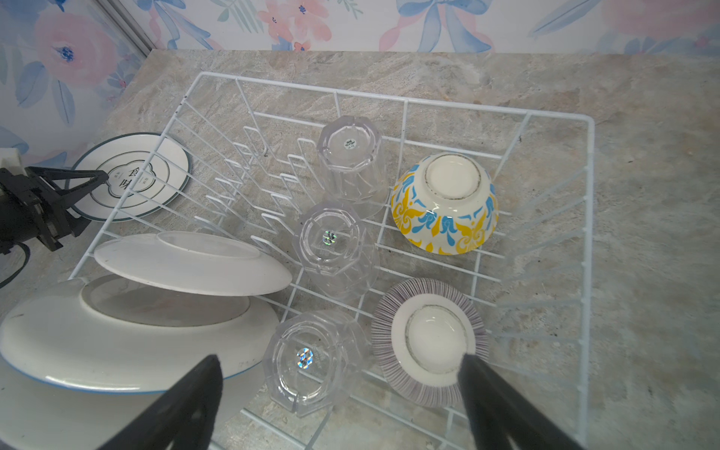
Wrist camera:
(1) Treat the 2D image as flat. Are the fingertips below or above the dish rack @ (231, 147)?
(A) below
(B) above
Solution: (A) below
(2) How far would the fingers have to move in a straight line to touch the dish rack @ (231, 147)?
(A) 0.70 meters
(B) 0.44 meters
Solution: (B) 0.44 meters
